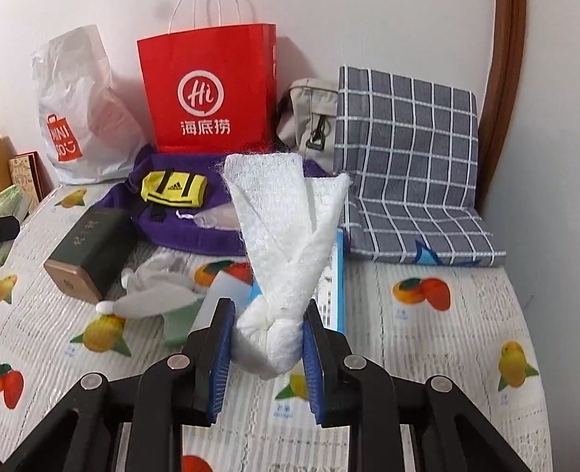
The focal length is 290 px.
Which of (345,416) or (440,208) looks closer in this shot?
(345,416)

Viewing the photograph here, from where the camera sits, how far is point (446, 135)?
42.0 centimetres

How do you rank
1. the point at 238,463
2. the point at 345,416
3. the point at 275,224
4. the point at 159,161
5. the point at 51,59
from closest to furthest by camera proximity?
1. the point at 345,416
2. the point at 275,224
3. the point at 238,463
4. the point at 51,59
5. the point at 159,161

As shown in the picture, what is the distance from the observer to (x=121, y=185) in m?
0.42

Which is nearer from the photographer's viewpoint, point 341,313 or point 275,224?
point 275,224

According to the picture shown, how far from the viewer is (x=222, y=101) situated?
44.6 cm

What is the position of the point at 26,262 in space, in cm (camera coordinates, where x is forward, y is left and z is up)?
(33.3, 44.1, -4.6)

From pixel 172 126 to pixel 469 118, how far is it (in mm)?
541

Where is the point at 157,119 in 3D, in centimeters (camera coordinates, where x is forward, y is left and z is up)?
(47.5, 24.8, 22.2)

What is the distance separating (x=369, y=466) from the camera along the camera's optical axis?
0.04 meters

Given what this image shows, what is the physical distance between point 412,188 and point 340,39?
0.32m

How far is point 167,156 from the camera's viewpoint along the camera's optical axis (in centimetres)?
51.4

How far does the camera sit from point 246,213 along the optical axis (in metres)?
0.11

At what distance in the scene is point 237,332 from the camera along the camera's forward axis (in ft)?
0.33

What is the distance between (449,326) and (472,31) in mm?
584

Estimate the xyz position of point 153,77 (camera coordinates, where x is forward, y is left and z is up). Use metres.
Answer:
(0.417, 0.238, 0.285)

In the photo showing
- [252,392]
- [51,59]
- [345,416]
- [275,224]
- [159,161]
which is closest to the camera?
[345,416]

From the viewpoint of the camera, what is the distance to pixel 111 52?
0.47 m

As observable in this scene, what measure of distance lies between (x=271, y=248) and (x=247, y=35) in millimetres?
421

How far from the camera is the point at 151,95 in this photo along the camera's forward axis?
1.452ft

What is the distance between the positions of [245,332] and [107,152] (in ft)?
1.70

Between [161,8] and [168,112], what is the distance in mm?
254

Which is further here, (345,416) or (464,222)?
(464,222)
